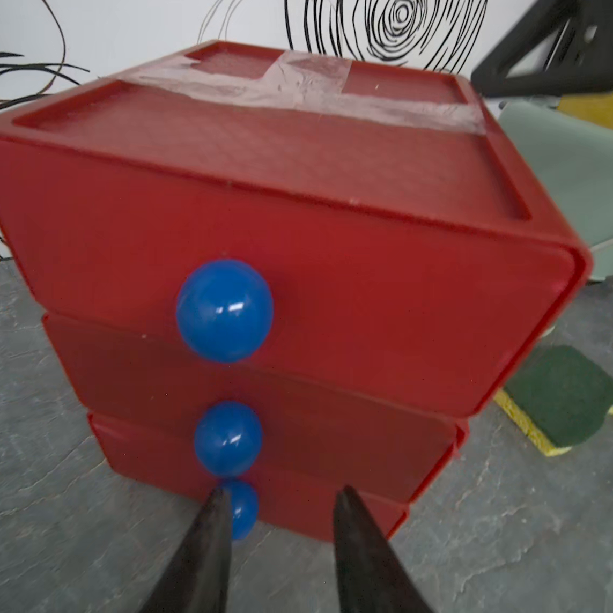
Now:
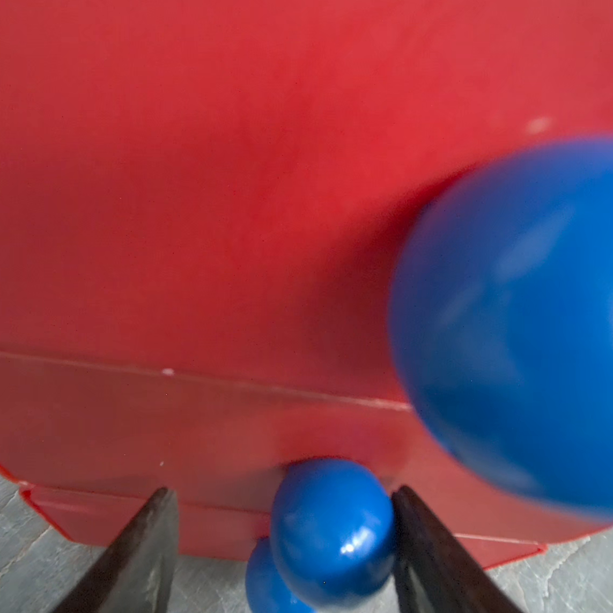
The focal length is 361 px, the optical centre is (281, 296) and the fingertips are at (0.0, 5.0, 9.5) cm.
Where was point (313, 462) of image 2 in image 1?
[222, 400]
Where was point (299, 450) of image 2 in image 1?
[215, 394]
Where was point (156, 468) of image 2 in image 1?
[151, 401]
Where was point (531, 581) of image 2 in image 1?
[450, 578]
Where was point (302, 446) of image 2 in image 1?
[216, 391]
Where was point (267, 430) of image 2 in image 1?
[197, 379]
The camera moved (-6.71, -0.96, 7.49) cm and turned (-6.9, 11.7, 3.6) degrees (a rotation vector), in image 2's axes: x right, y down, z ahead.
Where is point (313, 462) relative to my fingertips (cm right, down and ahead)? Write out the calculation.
Match in image 1: (222, 400)
Lens distortion: small
Corrected for the turn = (222, 400) rotated by (6.9, -11.7, -3.6) degrees = (151, 364)
Disparity in x = 151 - 313 = -162 px
Pixels from centre = 151 - 281 = -130 px
Depth = (focal length * move right - pixels from centre * move ahead) / disparity = (361 * (-6.71) - (-130) * 7.49) / (-162) = (-2422.31 - (-973.7)) / (-162) = -1448.61 / (-162) = 8.9 cm
Right of the camera: about 0.8 cm
Down from the camera: about 3.8 cm
From the fingertips = (right, down, depth) - fingertips = (0.8, 3.8, 8.9) - (0.0, 5.0, 9.5) = (0.8, -1.2, -0.6) cm
If I closed now, would that point be between the fingertips? maybe
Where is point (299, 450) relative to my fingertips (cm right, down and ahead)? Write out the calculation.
Match in image 1: (215, 394)
Lens distortion: small
Corrected for the turn = (215, 394) rotated by (6.9, -11.7, -3.6) degrees = (143, 359)
Disparity in x = 143 - 299 = -156 px
Pixels from centre = 143 - 281 = -138 px
Depth = (focal length * move right - pixels from centre * move ahead) / disparity = (361 * (-6.71) - (-138) * 7.49) / (-156) = (-2422.31 - (-1033.62)) / (-156) = -1388.69 / (-156) = 8.9 cm
Right of the camera: about 0.5 cm
Down from the camera: about 3.6 cm
From the fingertips = (right, down, depth) - fingertips = (0.5, 3.6, 8.9) - (0.0, 5.0, 9.5) = (0.5, -1.4, -0.6) cm
If I closed now, would that point be between the fingertips? maybe
